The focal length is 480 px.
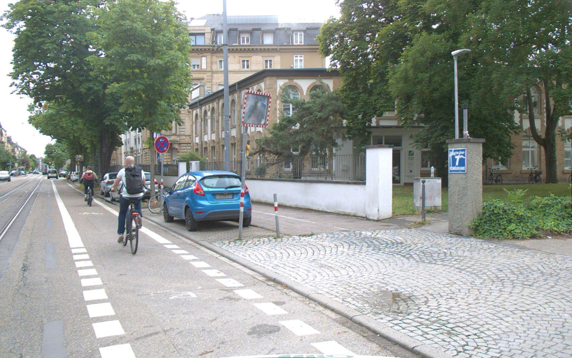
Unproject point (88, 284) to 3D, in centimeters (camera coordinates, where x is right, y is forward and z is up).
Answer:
(-269, 641, -137)

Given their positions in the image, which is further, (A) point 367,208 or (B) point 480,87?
(B) point 480,87

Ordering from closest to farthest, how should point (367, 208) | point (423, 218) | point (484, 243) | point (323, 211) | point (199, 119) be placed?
1. point (484, 243)
2. point (423, 218)
3. point (367, 208)
4. point (323, 211)
5. point (199, 119)

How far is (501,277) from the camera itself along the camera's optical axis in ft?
22.2

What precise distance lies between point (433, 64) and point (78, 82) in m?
25.9

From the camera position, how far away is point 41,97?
38276 millimetres

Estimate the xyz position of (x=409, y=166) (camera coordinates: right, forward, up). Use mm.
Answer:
(7852, 31729, 584)

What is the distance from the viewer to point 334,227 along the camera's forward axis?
1180 centimetres

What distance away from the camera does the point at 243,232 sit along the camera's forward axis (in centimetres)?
1142

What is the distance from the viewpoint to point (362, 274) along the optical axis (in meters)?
7.24

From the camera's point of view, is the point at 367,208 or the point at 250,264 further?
the point at 367,208

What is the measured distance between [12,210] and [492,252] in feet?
57.1

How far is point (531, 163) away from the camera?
34.0 meters

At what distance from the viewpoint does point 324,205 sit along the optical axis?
50.6 feet

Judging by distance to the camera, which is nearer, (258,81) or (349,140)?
(349,140)

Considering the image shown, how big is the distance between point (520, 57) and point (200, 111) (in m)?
37.0

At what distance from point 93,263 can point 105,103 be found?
27504 mm

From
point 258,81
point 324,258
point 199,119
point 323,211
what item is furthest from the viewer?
point 199,119

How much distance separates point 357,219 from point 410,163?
1974 centimetres

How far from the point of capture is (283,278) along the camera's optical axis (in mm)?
6924

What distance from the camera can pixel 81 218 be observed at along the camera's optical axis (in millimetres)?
15294

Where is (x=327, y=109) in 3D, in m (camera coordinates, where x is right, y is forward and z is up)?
(2.05, 26.46, 3.51)

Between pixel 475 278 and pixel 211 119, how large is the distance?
4101cm
